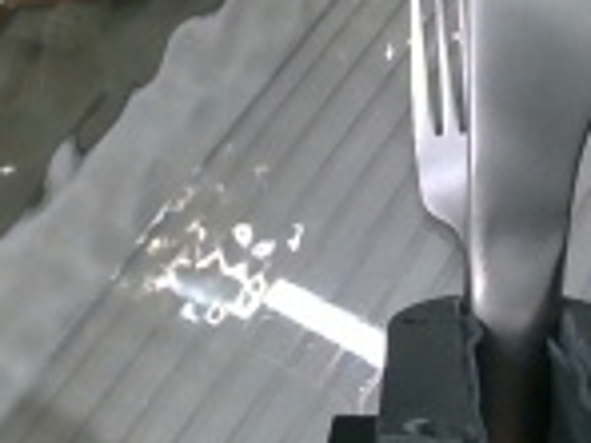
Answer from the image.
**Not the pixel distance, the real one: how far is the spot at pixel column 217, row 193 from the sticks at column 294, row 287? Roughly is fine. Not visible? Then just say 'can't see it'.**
can't see it

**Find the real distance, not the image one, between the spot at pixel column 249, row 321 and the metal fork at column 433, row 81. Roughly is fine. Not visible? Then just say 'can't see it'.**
Around 79 mm

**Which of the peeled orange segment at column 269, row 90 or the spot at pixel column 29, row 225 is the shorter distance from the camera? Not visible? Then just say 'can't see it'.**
can't see it

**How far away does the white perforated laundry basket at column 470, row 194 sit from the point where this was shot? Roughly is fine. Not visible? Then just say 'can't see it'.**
can't see it

